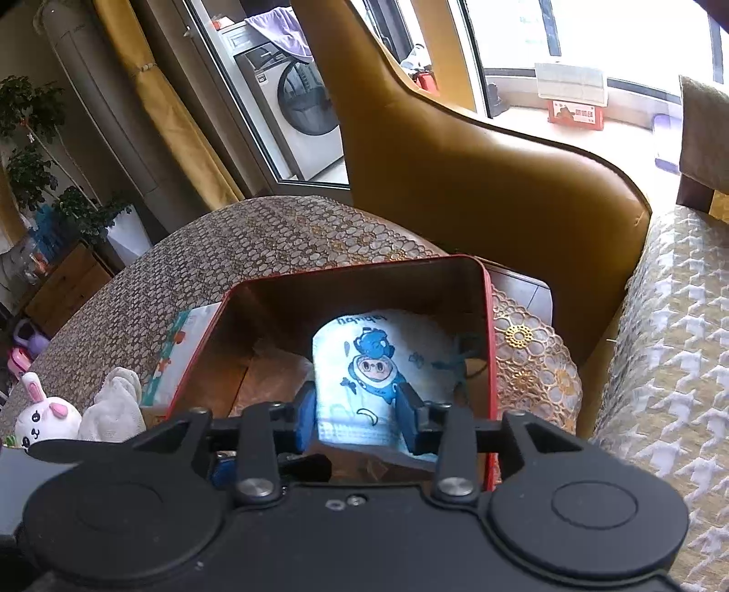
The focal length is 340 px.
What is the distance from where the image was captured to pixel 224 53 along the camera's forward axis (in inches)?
43.32

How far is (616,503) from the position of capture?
0.138 ft

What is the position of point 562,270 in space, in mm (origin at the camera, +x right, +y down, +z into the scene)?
(312, -62, 452)

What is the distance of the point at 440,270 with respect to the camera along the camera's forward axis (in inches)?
7.45

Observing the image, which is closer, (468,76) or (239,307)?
(239,307)

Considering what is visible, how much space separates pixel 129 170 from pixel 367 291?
1754 mm

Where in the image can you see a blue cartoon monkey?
(383, 360)

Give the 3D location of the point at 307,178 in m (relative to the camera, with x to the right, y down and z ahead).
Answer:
(-0.277, -0.707, 1.708)

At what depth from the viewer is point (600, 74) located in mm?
1085

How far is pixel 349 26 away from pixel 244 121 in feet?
3.37

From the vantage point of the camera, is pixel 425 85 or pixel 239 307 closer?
pixel 239 307

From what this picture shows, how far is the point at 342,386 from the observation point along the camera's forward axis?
0.456 feet

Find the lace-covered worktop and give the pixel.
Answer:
(228, 246)

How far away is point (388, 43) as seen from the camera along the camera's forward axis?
184.0 cm

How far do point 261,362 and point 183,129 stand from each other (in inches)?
58.99

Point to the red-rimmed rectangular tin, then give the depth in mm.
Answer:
[488, 328], 144 mm

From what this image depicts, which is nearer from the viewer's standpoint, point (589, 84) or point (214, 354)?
point (214, 354)

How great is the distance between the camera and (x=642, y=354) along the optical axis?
22.0 cm

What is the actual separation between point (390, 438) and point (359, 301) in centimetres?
11.2

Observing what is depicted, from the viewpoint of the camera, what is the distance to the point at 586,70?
111.9 cm
